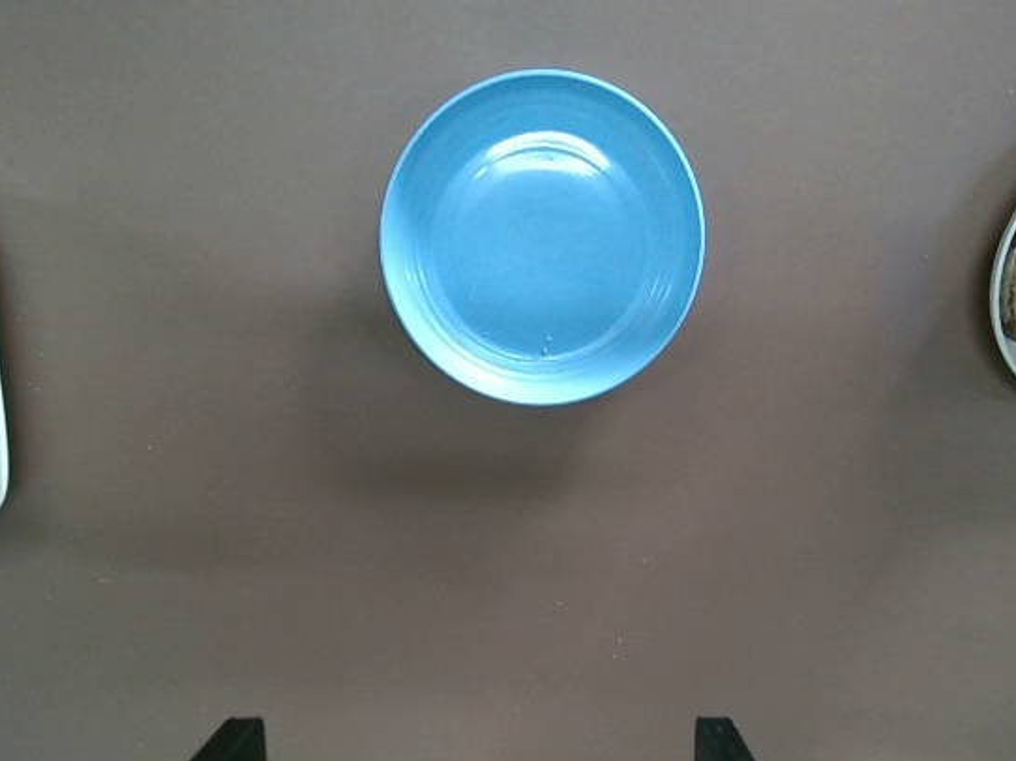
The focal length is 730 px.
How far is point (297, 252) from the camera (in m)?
0.46
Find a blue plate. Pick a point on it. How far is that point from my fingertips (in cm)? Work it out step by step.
Where the fingertips would meet: pixel (483, 732), depth ≈ 16.4 cm
Blue plate: pixel (546, 233), depth ≈ 46.0 cm
Forward = object depth − fingertip depth = 46.0 − 16.4 = 29.6 cm
Right of the fingertips ≈ 2.1 cm
Down from the fingertips ≈ -20.5 cm
Total distance = √(forward² + right² + down²) = √(29.6² + 2.1² + (-20.5)²) = 36.1 cm
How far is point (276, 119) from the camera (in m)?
0.43
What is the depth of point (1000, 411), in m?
0.53
